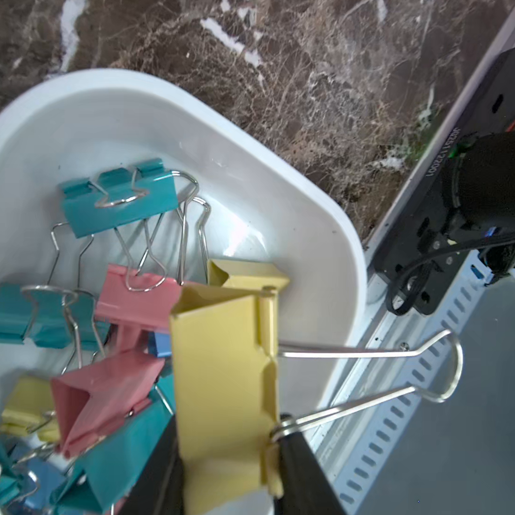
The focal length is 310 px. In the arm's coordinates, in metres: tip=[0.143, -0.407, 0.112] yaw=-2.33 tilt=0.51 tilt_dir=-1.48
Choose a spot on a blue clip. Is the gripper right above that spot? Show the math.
Blue clip: pixel (136, 194)
Spot straight below the gripper: (233, 430)
Error right in the picture ≈ -0.021 m
Error up in the picture ≈ 0.071 m
Picture right, in the arm's axes = (cos(yaw), sin(yaw)) = (cos(-2.33), sin(-2.33)) = (-0.688, -0.725)
Picture up, in the arm's axes = (-sin(yaw), cos(yaw)) = (0.725, -0.688)
Move = error right × picture right + error up × picture up = -0.021 × (-0.688, -0.725) + 0.071 × (0.725, -0.688) = (0.066, -0.034) m
Goal = tip + move = (0.143, -0.407) + (0.066, -0.034) = (0.209, -0.441) m
Length of the move = √(0.066² + (-0.034)²) = 0.074 m
Lined up (within 0.02 m)? 0.074 ≥ 0.02, so no
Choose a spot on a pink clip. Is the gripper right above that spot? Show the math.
Pink clip: pixel (98, 391)
Spot straight below the gripper: (233, 430)
Error right in the picture ≈ -0.040 m
Error up in the picture ≈ -0.002 m
Picture right, in the arm's axes = (cos(yaw), sin(yaw)) = (cos(-2.33), sin(-2.33)) = (-0.688, -0.725)
Picture up, in the arm's axes = (-sin(yaw), cos(yaw)) = (0.725, -0.688)
Move = error right × picture right + error up × picture up = -0.040 × (-0.688, -0.725) + (-0.002) × (0.725, -0.688) = (0.026, 0.030) m
Goal = tip + move = (0.143, -0.407) + (0.026, 0.030) = (0.169, -0.377) m
Length of the move = √(0.026² + 0.030²) = 0.040 m
Lined up (within 0.02 m)? 0.040 ≥ 0.02, so no
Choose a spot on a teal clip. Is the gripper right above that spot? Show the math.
Teal clip: pixel (108, 469)
Spot straight below the gripper: (233, 430)
Error right in the picture ≈ -0.037 m
Error up in the picture ≈ -0.029 m
Picture right, in the arm's axes = (cos(yaw), sin(yaw)) = (cos(-2.33), sin(-2.33)) = (-0.688, -0.725)
Picture up, in the arm's axes = (-sin(yaw), cos(yaw)) = (0.725, -0.688)
Move = error right × picture right + error up × picture up = -0.037 × (-0.688, -0.725) + (-0.029) × (0.725, -0.688) = (0.004, 0.047) m
Goal = tip + move = (0.143, -0.407) + (0.004, 0.047) = (0.147, -0.360) m
Length of the move = √(0.004² + 0.047²) = 0.047 m
Lined up (within 0.02 m)? 0.047 ≥ 0.02, so no
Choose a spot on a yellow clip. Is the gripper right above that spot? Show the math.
Yellow clip: pixel (222, 324)
Spot straight below the gripper: (233, 430)
Error right in the picture ≈ -0.008 m
Error up in the picture ≈ 0.036 m
Picture right, in the arm's axes = (cos(yaw), sin(yaw)) = (cos(-2.33), sin(-2.33)) = (-0.688, -0.725)
Picture up, in the arm's axes = (-sin(yaw), cos(yaw)) = (0.725, -0.688)
Move = error right × picture right + error up × picture up = -0.008 × (-0.688, -0.725) + 0.036 × (0.725, -0.688) = (0.032, -0.019) m
Goal = tip + move = (0.143, -0.407) + (0.032, -0.019) = (0.175, -0.426) m
Length of the move = √(0.032² + (-0.019)²) = 0.037 m
Lined up (within 0.02 m)? 0.037 ≥ 0.02, so no
